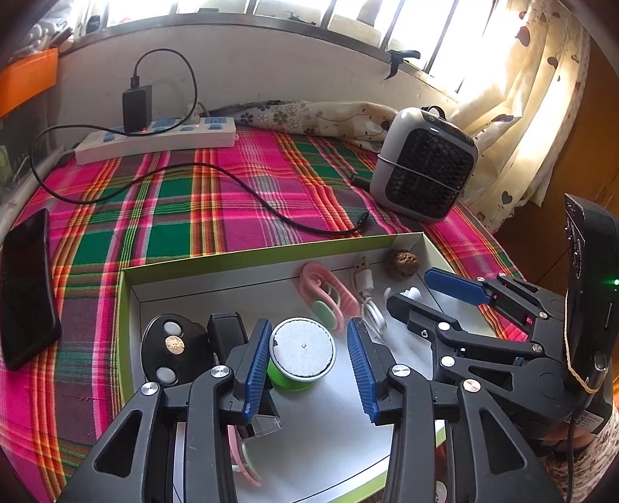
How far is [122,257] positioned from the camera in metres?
0.147

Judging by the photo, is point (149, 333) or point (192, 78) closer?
point (149, 333)

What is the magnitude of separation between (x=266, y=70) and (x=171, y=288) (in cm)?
40.7

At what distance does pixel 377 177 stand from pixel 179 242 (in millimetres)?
220

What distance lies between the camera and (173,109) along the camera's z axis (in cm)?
32.8

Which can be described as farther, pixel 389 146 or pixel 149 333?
pixel 389 146

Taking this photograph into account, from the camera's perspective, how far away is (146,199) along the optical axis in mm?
197

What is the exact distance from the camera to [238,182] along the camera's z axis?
0.243 metres

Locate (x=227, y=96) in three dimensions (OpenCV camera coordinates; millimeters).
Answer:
(-145, -279, 352)

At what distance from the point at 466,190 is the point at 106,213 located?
0.829 meters

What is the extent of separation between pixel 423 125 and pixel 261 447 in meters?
0.300

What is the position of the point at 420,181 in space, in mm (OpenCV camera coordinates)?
(128, -82, 250)

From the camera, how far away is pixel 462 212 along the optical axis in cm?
38.7

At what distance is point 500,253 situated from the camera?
0.331 meters

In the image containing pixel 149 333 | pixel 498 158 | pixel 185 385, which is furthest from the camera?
pixel 498 158

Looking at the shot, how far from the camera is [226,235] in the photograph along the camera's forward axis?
190 millimetres

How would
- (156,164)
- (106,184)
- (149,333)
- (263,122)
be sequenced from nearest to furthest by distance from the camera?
(149,333) → (106,184) → (156,164) → (263,122)

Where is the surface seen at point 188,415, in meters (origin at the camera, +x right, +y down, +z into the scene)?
(-0.036, 0.048, 0.052)

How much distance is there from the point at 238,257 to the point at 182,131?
0.251m

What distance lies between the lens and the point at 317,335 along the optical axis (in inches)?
4.23

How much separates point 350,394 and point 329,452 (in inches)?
1.54

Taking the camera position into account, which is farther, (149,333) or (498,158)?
(498,158)

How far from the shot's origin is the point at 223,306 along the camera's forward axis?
0.480 feet
